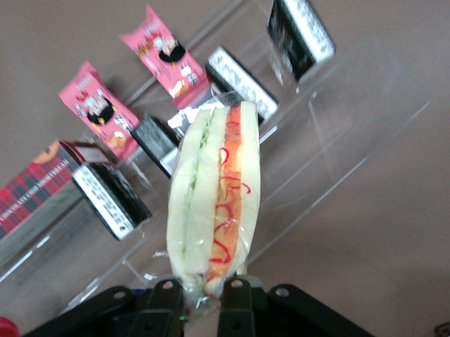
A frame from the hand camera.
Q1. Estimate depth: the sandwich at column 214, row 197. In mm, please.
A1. 129 mm

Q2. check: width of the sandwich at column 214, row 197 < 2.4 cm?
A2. nope

